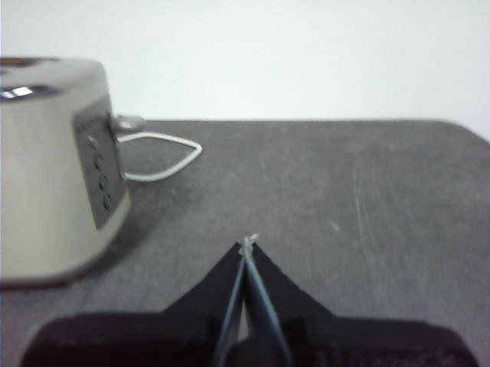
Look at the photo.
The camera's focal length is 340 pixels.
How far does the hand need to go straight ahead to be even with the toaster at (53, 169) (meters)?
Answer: About 0.133 meters.
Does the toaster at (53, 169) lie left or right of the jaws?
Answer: Should be left.
